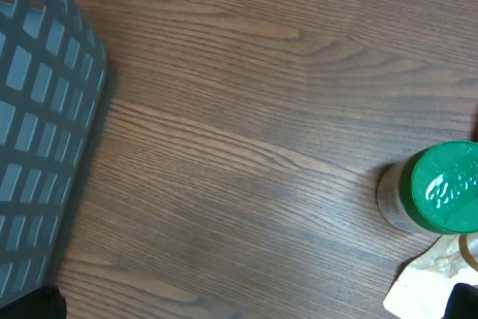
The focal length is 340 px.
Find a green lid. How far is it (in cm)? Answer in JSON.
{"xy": [454, 184], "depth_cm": 22.8}
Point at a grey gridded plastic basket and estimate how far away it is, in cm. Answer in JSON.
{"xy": [11, 78], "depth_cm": 20.2}
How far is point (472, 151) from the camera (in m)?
0.230
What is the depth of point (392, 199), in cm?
26.3
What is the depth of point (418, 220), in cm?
23.4
